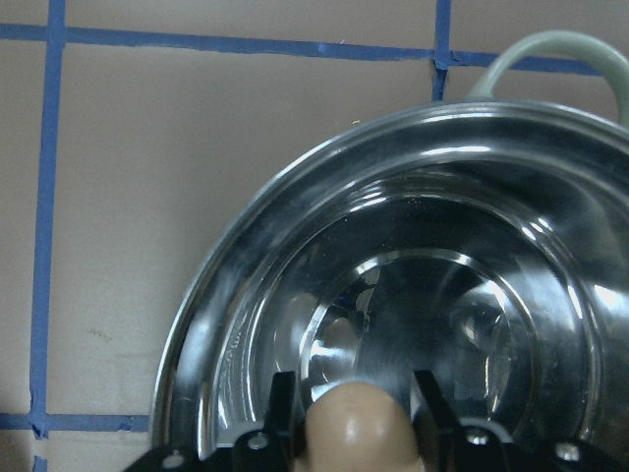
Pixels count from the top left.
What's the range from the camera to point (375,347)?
Along the camera's viewing axis, point (375,347) is 25.2cm out.
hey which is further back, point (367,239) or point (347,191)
Looking at point (367,239) and point (347,191), the one further back is point (367,239).
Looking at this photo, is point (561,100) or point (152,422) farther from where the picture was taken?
Of the pair point (561,100) and point (152,422), the one farther out is point (561,100).
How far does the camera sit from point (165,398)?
Point (165,398) is at a depth of 15.6cm.
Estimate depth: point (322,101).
In this image, the depth of point (322,101) is roughly 29.2cm.
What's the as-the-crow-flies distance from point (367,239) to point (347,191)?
The vector from point (367,239) to point (347,191) has a length of 7.7cm.
